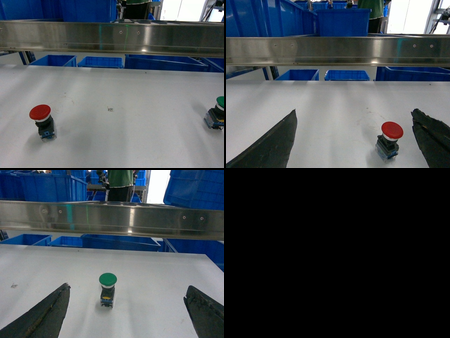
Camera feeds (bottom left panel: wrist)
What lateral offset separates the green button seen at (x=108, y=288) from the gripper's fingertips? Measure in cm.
left by 2.6 cm
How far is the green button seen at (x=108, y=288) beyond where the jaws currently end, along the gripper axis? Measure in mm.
148 mm
